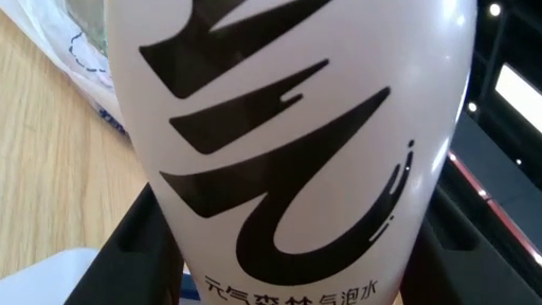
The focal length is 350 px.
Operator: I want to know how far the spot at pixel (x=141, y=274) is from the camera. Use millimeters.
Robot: ~72 millimeters
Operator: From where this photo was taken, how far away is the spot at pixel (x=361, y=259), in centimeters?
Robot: ~7 centimeters
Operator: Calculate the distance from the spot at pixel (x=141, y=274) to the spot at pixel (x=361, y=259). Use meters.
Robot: ~0.05 meters
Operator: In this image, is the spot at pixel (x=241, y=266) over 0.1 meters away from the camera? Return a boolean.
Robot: false
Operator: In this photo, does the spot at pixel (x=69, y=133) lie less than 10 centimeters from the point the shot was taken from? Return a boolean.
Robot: false
